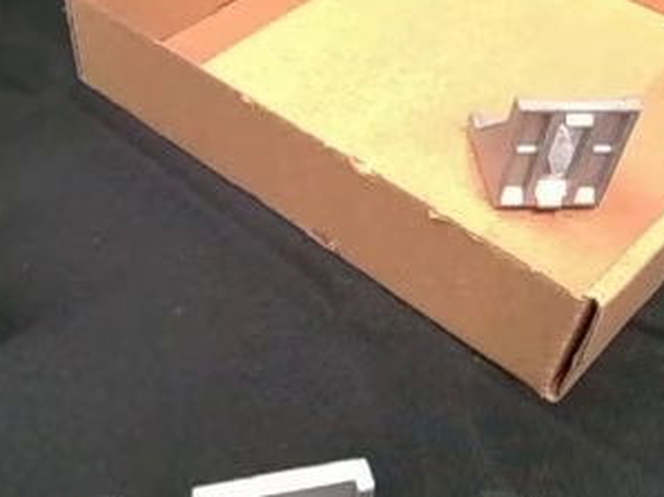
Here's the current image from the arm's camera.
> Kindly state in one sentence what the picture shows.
The picture shows a grey, bracket-like part inside an open cardboard box on a black surface, with part of a pale object visible at the bottom edge.
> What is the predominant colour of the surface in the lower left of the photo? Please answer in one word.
Black
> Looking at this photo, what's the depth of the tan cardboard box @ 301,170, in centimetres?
about 25.4 centimeters
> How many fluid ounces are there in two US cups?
16 US fluid ounces
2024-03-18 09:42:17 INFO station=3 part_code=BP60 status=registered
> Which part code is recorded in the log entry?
BP60
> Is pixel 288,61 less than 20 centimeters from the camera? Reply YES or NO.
NO
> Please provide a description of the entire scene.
An open, shallow cardboard box rests on a black surface, and its near edge appears somewhat worn. Inside the box is a grey, angular, bracket-like part with several bright, light-coloured patches. Part of another pale grey or white object is visible at the bottom edge of the photo.
